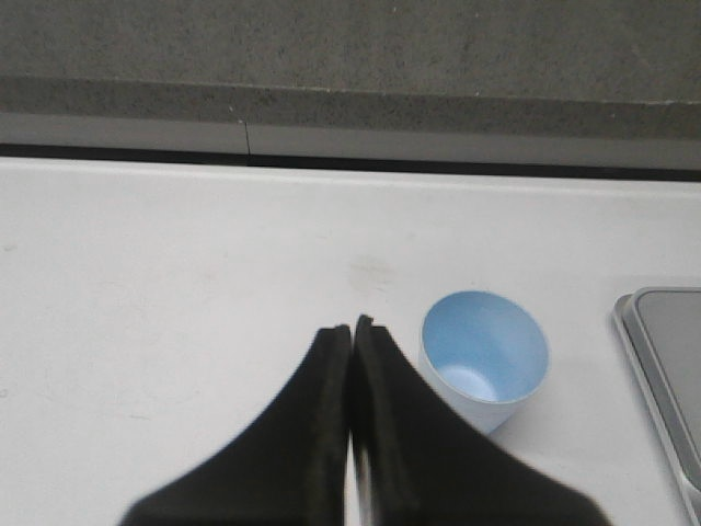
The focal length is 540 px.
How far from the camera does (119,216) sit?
19.04 inches

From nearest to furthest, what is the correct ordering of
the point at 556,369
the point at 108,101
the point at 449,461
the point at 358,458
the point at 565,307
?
the point at 449,461 < the point at 358,458 < the point at 556,369 < the point at 565,307 < the point at 108,101

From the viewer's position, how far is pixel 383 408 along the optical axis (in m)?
0.084

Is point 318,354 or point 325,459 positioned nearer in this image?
point 325,459

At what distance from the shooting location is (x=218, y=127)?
501mm

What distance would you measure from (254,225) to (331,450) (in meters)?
0.420

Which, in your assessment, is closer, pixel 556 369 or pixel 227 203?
pixel 556 369

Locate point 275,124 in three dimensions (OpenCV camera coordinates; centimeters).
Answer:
(-6.9, -10.5, 49.2)

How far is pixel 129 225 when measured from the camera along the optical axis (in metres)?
0.477

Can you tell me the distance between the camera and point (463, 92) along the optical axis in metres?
0.465

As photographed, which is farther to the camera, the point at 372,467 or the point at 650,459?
the point at 650,459

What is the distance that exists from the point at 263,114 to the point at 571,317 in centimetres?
31.2

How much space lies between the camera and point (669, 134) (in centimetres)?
48.7

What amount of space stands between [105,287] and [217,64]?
21.5cm

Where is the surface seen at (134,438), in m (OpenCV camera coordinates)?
(-0.142, 0.131, 0.354)

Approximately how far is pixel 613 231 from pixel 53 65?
1.706 ft

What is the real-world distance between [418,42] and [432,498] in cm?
51.3

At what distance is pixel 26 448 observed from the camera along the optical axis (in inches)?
13.67

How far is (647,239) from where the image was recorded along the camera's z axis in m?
0.487

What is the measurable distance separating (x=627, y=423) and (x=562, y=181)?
0.247 metres

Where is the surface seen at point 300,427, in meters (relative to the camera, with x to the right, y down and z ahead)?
(-0.007, 0.027, 0.078)

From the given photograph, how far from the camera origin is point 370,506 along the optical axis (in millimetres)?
79

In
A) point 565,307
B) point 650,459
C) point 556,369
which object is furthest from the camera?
point 565,307
